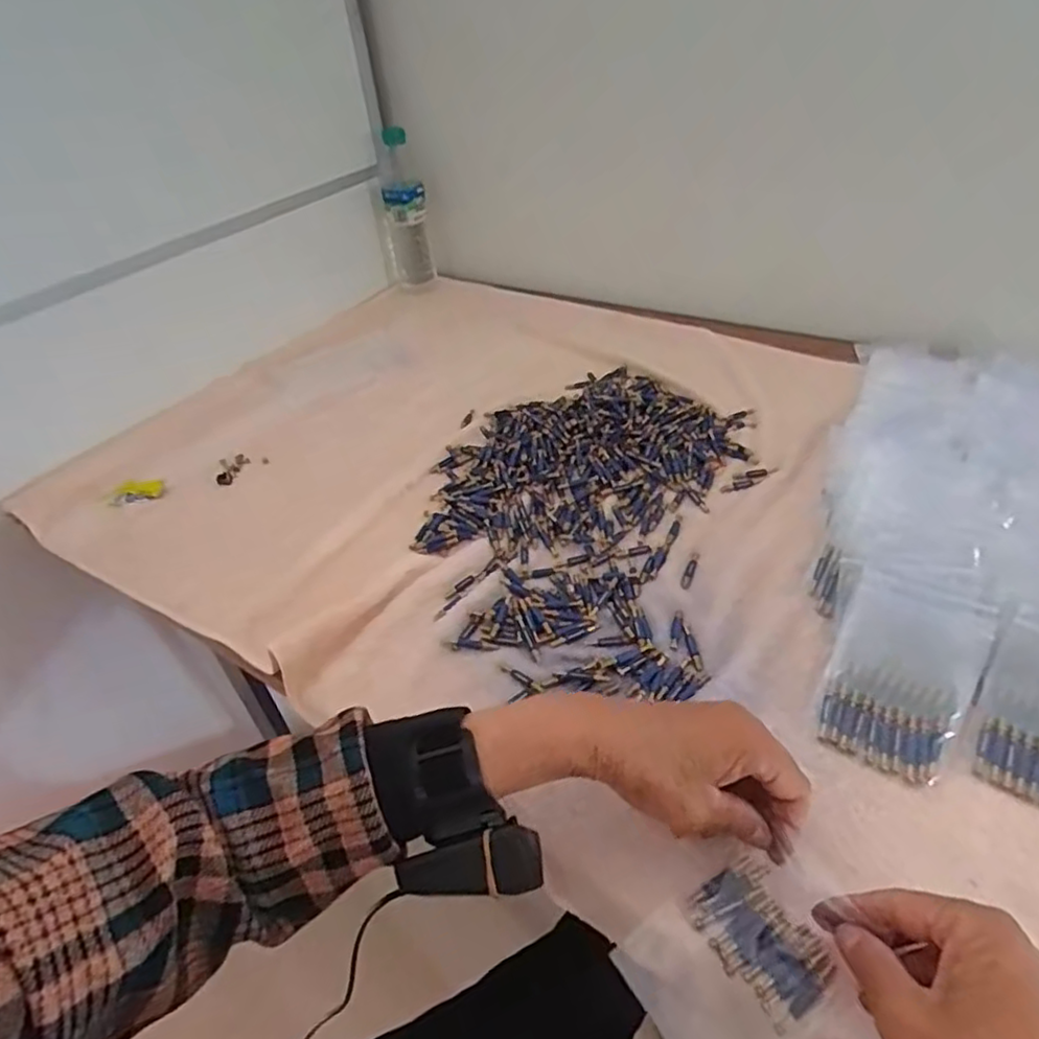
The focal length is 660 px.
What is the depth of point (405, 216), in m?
0.96
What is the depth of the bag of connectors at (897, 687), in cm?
41.8
